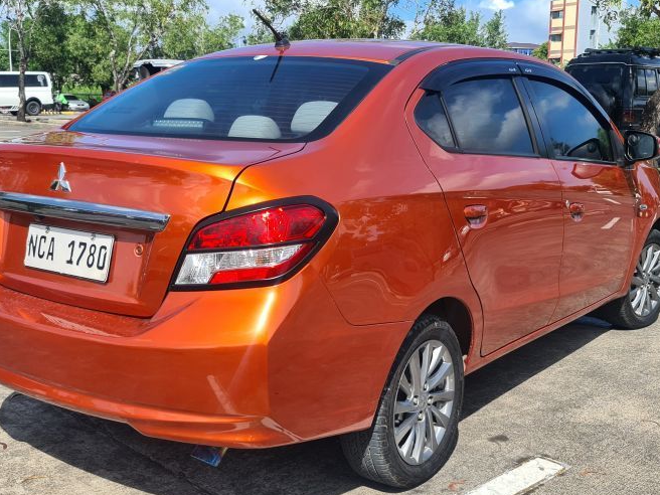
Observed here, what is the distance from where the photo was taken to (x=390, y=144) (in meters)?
3.11

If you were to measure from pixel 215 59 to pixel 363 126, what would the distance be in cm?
117

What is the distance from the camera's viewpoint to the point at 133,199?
8.89ft

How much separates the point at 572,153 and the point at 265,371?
2487 mm

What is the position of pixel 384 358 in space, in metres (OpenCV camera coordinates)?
(0.18, 0.37, 2.94)

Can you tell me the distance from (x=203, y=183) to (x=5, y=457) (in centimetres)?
153

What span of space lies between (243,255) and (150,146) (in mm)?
641

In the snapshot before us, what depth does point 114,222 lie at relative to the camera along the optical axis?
272 cm

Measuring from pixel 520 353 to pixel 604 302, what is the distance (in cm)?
54

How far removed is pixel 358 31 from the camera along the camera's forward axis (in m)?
25.9

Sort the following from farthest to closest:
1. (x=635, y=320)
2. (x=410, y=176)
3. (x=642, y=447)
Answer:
(x=635, y=320) → (x=642, y=447) → (x=410, y=176)

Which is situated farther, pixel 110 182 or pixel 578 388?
pixel 578 388

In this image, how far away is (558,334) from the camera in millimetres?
5472

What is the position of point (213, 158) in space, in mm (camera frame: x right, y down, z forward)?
(-367, -281, 2753)

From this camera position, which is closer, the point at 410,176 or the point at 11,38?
the point at 410,176

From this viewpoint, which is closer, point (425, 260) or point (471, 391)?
point (425, 260)

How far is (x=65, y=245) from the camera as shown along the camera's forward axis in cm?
287

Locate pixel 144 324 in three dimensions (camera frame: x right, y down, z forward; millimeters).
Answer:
(-571, 237, 2682)

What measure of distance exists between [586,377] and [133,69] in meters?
36.9

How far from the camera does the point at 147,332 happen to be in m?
2.64

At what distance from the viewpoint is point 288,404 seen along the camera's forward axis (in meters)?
2.66

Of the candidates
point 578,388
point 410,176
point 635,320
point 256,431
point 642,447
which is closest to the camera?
point 256,431

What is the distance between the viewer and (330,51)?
3.71 m
